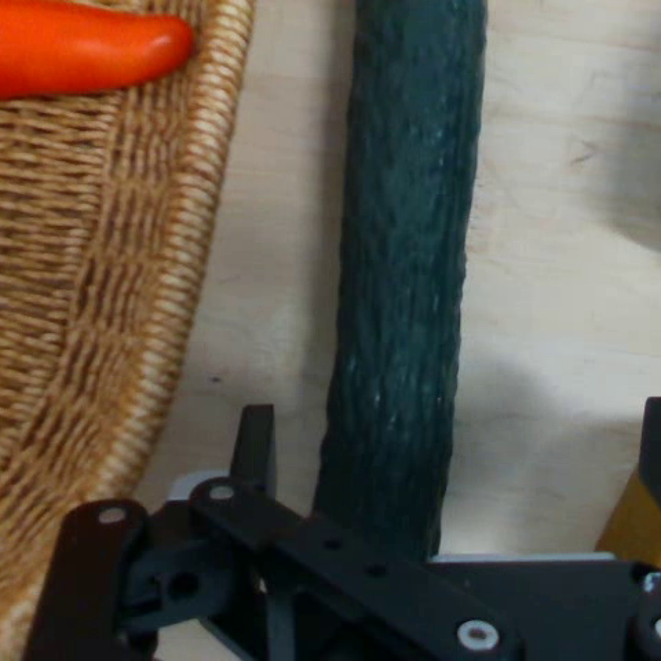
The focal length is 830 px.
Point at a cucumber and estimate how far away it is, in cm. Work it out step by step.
Location: (419, 51)
Edge pixels: (342, 270), (463, 280)
Size in the image = √((463 - 342)² + (280 - 270)²) = 121 px
True size ≈ 3.2 cm
Depth = focal length · true size / size in the image = 830 · 3.2 / 121 = 22.0 cm
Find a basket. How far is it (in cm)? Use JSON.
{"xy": [46, 223], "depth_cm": 24.0}
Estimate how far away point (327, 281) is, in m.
0.24
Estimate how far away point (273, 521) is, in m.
0.13
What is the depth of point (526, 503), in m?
0.23
